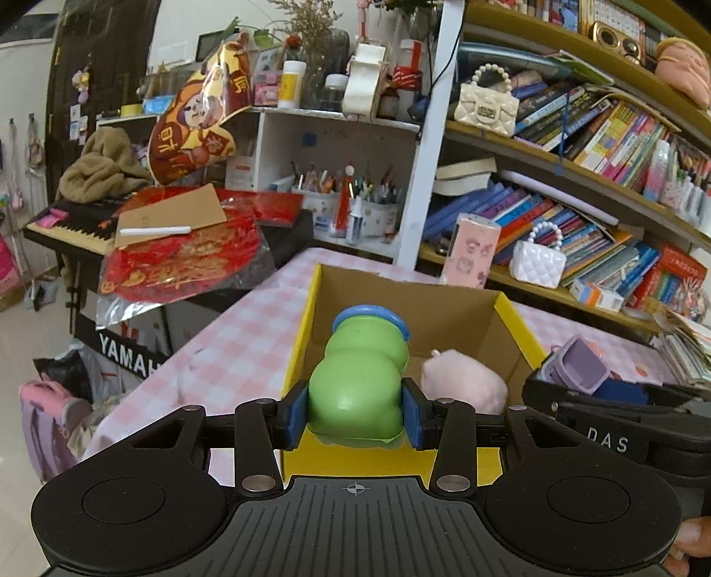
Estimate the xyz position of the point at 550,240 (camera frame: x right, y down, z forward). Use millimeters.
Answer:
(436, -147, 649)

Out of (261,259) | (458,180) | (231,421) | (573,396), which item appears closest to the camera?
(231,421)

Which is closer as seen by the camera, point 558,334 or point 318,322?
point 318,322

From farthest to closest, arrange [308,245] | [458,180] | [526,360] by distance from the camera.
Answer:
[308,245], [458,180], [526,360]

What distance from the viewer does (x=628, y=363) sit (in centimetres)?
52.0

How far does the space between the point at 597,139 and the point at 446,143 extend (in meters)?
0.365

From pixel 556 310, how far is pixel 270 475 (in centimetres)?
80.1

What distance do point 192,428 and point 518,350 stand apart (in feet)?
1.102

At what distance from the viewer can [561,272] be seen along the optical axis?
64.2cm

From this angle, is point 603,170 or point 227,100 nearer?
point 603,170

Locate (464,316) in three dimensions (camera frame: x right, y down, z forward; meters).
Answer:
(0.137, 0.013, 0.409)

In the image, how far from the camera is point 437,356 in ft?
1.187

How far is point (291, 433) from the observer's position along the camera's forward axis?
9.8cm

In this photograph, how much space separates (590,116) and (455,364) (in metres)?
0.652

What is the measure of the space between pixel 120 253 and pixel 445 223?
70.1 cm

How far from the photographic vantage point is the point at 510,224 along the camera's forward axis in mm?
680

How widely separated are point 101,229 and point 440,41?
0.864 m

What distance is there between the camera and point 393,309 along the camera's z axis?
40.6cm

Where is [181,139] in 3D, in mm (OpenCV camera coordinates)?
(-427, -405, 650)

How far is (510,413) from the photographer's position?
0.089 m

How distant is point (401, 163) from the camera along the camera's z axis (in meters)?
0.864

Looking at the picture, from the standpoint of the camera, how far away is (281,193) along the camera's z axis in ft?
2.515

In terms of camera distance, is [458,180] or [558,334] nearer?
[558,334]
